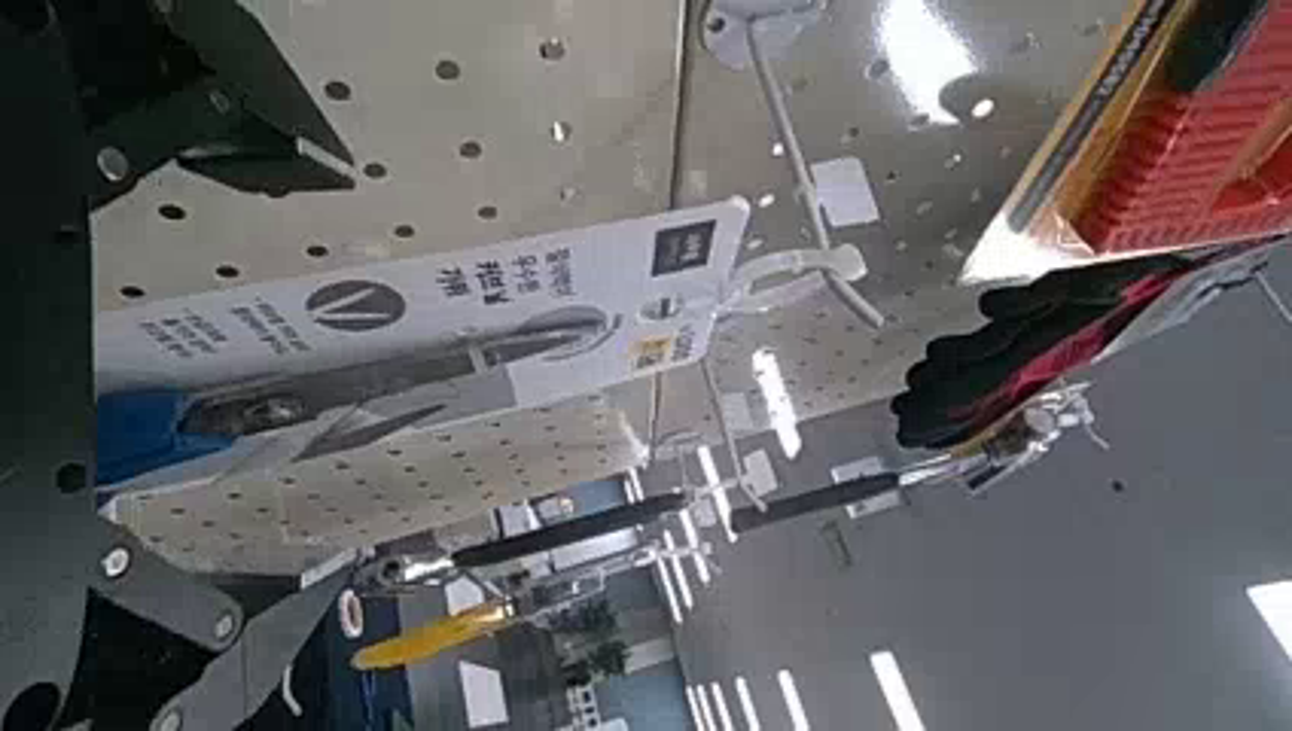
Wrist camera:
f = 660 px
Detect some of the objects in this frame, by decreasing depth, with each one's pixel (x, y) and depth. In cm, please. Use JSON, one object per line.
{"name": "yellow handled tool", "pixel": [412, 647], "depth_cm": 42.1}
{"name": "black and red glove", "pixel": [1049, 327], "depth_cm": 31.8}
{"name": "black handled tool", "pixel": [607, 522], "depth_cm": 30.3}
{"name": "red packaged item", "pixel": [1205, 156], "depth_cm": 16.5}

